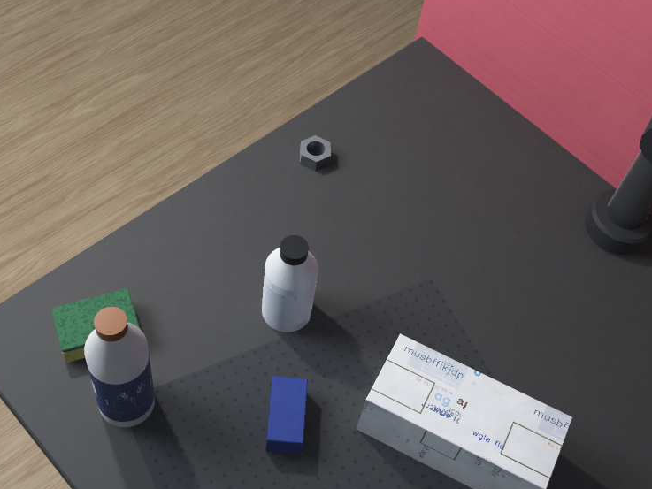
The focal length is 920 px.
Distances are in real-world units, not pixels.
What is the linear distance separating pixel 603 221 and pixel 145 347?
59.7 cm

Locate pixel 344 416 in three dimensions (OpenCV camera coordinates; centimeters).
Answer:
(2.0, 18.8, 100.6)

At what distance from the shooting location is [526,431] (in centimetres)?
93.0

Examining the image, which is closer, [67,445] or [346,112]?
[67,445]

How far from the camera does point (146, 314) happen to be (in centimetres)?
105.1

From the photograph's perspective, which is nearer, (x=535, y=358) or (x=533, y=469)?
(x=533, y=469)

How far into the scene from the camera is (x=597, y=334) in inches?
43.12

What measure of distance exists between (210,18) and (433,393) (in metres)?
1.85

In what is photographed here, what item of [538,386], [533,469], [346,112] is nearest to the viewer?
[533,469]

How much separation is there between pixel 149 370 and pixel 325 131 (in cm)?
45.1

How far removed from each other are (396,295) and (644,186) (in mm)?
316

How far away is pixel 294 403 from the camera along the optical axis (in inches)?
38.30

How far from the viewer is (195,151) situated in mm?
2294

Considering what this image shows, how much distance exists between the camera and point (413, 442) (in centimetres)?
95.6

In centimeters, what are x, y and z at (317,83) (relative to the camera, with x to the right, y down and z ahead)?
(-2.4, -43.3, 246.3)

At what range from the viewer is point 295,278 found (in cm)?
97.2

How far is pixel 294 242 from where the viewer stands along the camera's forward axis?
96.3 cm

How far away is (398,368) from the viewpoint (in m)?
0.95

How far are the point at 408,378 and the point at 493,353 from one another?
16.1 centimetres

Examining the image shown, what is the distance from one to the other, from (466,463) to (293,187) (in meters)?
0.42

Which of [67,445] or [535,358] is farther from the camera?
[535,358]

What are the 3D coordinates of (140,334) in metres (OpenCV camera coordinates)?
(-0.180, 0.087, 0.884)

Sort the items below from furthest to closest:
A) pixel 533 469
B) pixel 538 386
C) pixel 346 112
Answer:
pixel 346 112 > pixel 538 386 > pixel 533 469
